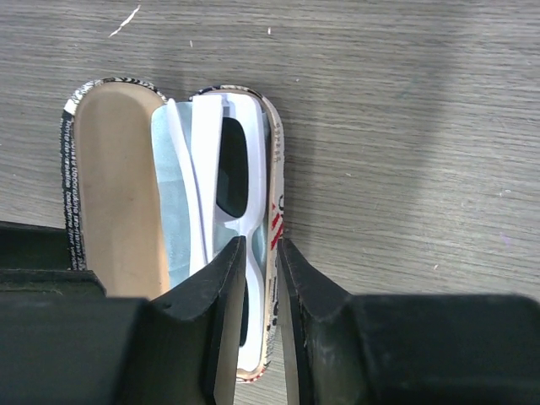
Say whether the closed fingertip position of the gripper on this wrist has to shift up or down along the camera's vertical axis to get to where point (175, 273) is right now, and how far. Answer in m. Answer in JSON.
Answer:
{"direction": "down", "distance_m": 0.019}

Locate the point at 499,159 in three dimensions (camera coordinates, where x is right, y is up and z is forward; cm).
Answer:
(10.9, 2.2, 15.3)

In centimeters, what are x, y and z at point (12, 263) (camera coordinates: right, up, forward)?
(-10.8, -2.4, 14.0)

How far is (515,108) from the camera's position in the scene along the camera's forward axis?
147 millimetres

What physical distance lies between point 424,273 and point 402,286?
13mm

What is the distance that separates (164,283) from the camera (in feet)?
0.61

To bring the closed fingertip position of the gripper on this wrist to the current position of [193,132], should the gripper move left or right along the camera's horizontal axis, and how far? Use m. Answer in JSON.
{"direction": "left", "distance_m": 0.031}

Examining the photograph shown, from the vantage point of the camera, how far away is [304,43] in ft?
0.53

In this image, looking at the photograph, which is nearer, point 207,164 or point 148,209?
point 207,164

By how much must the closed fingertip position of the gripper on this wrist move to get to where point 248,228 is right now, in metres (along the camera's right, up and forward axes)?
(-0.006, 0.007, 0.009)

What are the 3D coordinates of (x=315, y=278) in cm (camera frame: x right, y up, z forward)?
(1.4, -2.1, 9.5)

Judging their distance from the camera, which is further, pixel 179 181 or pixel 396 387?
pixel 179 181

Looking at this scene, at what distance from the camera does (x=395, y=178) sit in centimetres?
16.7

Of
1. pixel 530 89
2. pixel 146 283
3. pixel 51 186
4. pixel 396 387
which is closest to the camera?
pixel 396 387

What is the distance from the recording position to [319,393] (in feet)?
0.21

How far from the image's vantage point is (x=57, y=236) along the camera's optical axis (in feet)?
0.49

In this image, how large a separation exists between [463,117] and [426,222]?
53mm

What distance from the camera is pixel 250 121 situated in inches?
5.66

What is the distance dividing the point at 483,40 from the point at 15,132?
0.27 meters

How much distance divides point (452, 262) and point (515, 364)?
15.8cm

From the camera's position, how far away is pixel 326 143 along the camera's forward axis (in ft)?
0.56

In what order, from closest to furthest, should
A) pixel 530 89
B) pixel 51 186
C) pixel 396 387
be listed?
1. pixel 396 387
2. pixel 530 89
3. pixel 51 186

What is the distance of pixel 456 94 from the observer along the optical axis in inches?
5.96

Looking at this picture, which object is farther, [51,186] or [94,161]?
[51,186]

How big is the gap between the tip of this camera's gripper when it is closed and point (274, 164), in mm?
38

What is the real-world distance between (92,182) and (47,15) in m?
0.12

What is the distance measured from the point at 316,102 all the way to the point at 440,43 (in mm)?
60
